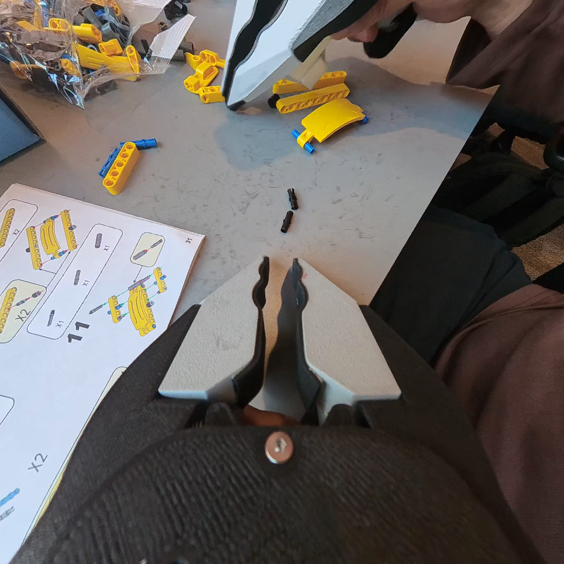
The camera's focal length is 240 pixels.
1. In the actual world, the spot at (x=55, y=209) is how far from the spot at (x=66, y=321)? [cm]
Around 7.5cm
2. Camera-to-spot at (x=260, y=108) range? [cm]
Around 20.2cm
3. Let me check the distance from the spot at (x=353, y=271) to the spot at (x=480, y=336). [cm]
Around 16.8cm
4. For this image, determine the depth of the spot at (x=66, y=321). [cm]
Around 12.9cm
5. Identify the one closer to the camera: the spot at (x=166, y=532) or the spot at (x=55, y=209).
The spot at (x=166, y=532)
